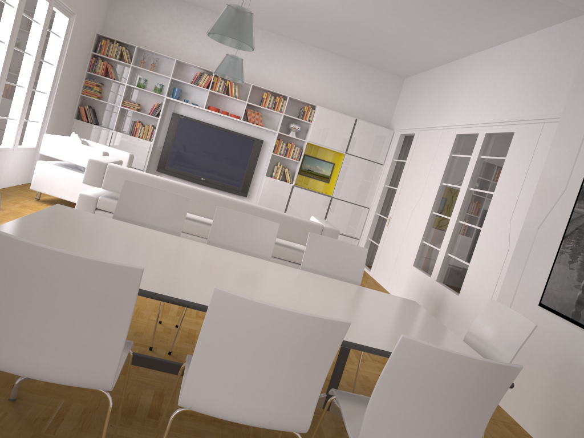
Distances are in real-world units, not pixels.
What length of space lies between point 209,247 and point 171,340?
0.75m

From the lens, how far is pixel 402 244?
736 centimetres

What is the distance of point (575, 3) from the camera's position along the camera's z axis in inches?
165

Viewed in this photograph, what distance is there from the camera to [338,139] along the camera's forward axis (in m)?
9.04

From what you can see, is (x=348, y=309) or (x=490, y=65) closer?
(x=348, y=309)

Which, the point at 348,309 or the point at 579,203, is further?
the point at 579,203

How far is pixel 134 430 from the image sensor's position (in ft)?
7.57

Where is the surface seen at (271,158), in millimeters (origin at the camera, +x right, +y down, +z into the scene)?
(-370, -915, 9228)

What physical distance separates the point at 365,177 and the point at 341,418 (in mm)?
6744

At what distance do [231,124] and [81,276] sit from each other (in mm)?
7707

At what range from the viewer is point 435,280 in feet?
19.9

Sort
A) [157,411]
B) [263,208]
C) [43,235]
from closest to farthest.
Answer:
[43,235] → [157,411] → [263,208]

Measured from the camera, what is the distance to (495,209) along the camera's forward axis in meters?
5.25

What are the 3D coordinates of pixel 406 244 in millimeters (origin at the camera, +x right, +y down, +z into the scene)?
(1636, 512, 7201)

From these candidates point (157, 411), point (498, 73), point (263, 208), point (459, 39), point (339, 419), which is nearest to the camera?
point (157, 411)

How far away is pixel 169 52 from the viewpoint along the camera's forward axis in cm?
885

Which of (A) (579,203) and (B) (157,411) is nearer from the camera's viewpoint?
(B) (157,411)

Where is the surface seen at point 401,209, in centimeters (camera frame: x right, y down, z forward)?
(168, 1, 779)

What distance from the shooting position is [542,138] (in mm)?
4823

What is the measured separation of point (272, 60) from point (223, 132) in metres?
1.57

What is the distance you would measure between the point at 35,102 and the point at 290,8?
3.77 m

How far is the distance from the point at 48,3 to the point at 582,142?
19.9ft

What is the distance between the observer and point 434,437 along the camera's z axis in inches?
72.9
